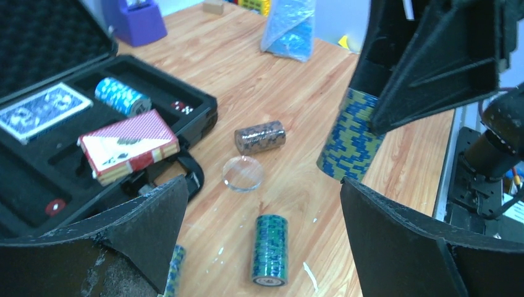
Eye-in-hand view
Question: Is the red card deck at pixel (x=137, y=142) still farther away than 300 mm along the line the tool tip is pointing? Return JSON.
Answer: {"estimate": false}

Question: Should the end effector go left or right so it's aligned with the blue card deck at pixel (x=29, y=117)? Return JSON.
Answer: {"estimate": "left"}

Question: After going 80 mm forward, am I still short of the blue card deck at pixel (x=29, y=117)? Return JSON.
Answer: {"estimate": true}

